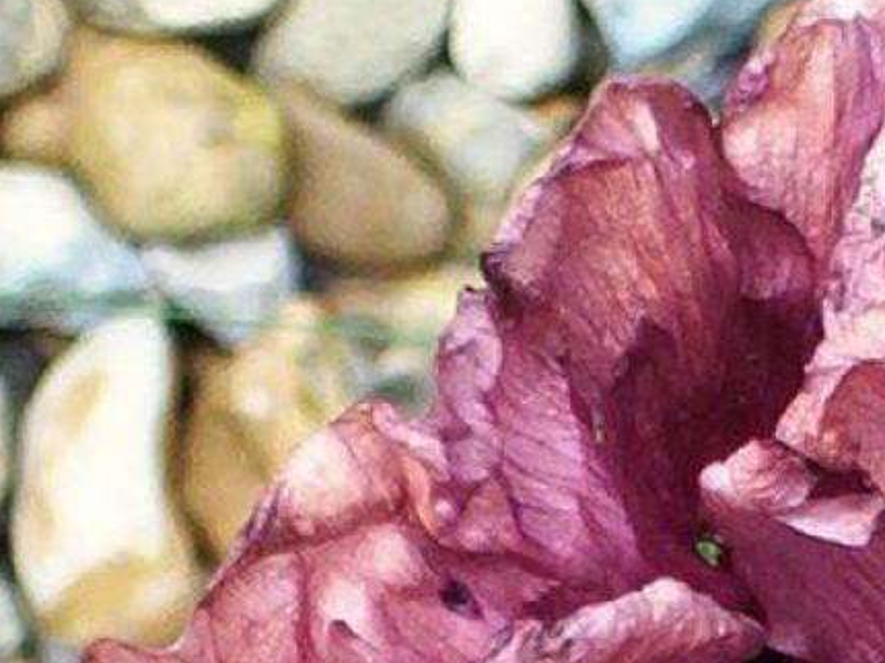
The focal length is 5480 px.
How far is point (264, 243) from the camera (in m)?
0.535
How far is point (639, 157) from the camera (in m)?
0.300
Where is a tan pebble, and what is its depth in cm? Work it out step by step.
Position in the image: (258, 416)
Endpoints: (194, 526), (324, 313)
Apparent span = √((324 - 194)² + (526 - 313)²) = 250 px
Real span ≈ 2.4 cm
Depth = focal length × real span / apparent span = 5480 × 2.4 / 250 = 52.6 cm
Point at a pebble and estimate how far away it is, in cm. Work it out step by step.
Position in the image: (103, 491)
Endpoints: (99, 635), (112, 318)
Apparent span = √((112 - 99)² + (635 - 318)²) = 317 px
Real span ≈ 3.0 cm
Depth = focal length × real span / apparent span = 5480 × 3.0 / 317 = 51.9 cm
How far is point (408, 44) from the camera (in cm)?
54.1
